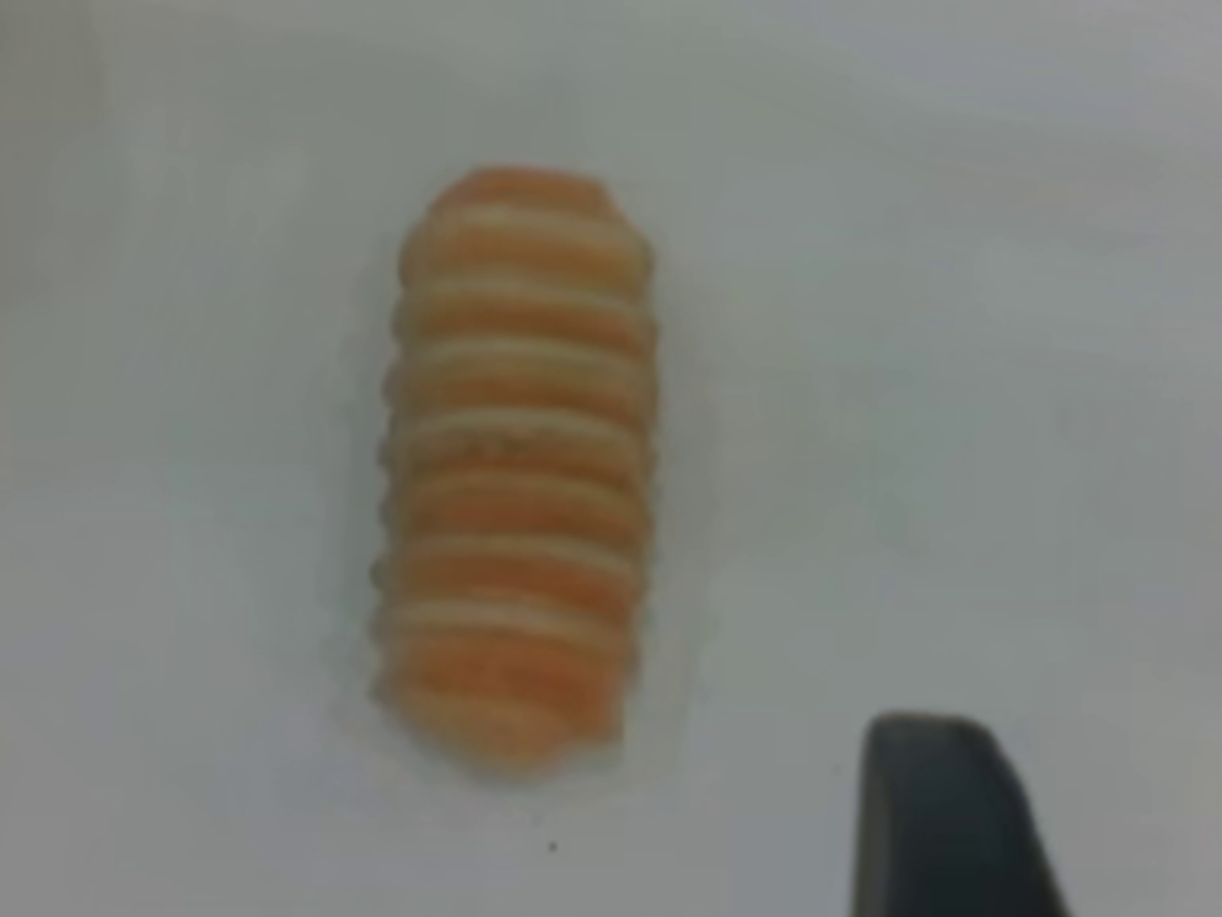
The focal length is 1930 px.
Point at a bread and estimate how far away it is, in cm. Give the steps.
Pixel: (510, 577)
Edges: (387, 460), (647, 478)
Apparent size = sqrt((647 - 387)**2 + (478 - 460)**2) = 261 px
Actual size ~ 5.9 cm
Distance from the camera = focal length * actual size / apparent size = 1930 * 5.9 / 261 = 43.6 cm
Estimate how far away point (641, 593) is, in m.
0.428
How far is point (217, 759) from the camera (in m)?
0.440
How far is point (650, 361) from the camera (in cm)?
45.6
